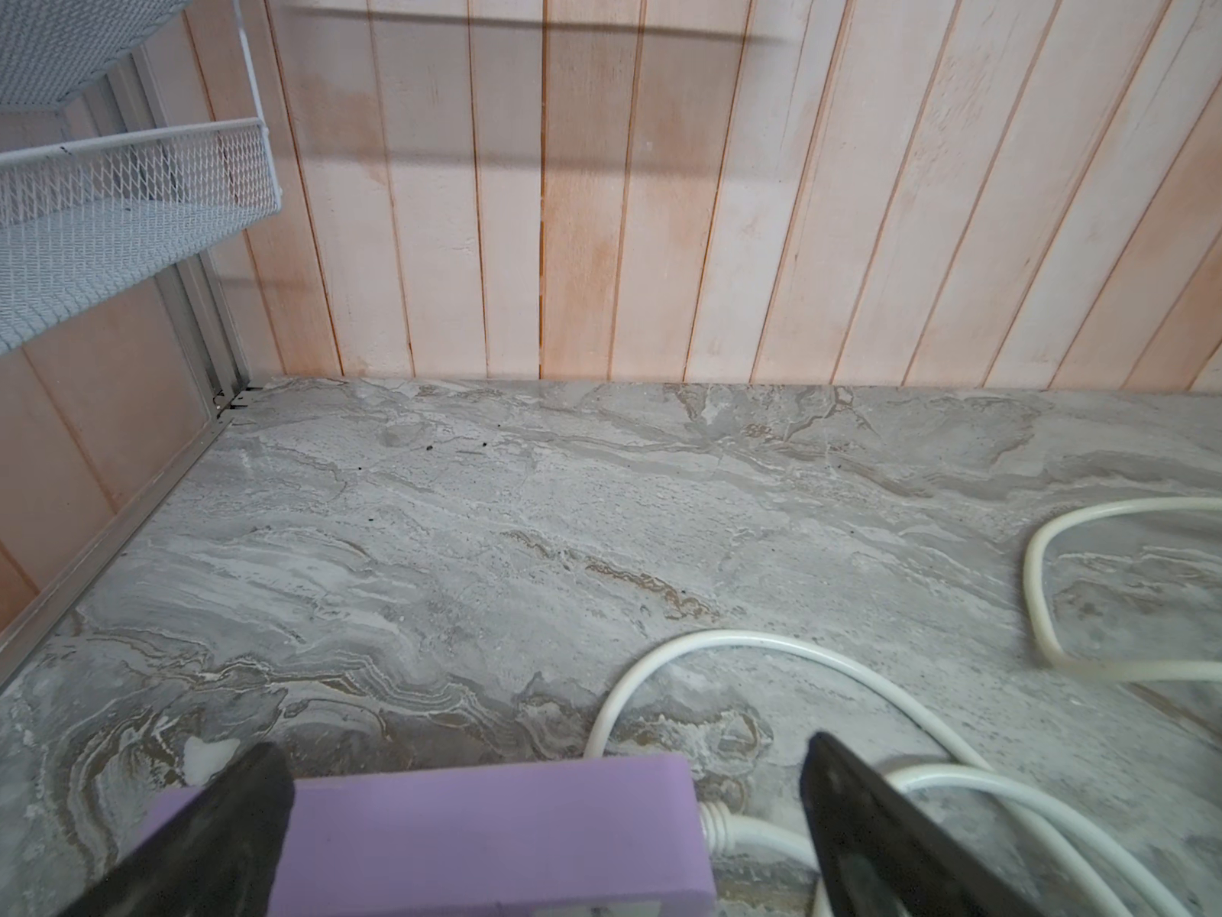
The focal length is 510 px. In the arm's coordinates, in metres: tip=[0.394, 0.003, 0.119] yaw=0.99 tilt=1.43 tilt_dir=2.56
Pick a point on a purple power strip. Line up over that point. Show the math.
Purple power strip: pixel (557, 838)
Going straight down, the gripper lands at: (546, 902)
Error right in the image ≈ 0.003 m
Error up in the image ≈ 0.013 m
Image right, in the arm's axes = (cos(yaw), sin(yaw)) = (cos(0.99), sin(0.99)) = (0.549, 0.836)
Image up, in the arm's axes = (-sin(yaw), cos(yaw)) = (-0.836, 0.549)
Move = error right × image right + error up × image up = 0.003 × (0.549, 0.836) + 0.013 × (-0.836, 0.549) = (-0.009, 0.010) m
New position = tip + move = (0.394, 0.003) + (-0.009, 0.010) = (0.385, 0.013) m
Distance to move = √((-0.009)² + 0.010²) = 0.013 m
Lined up before moving (within 0.02 m)? 0.013 < 0.02, so yes
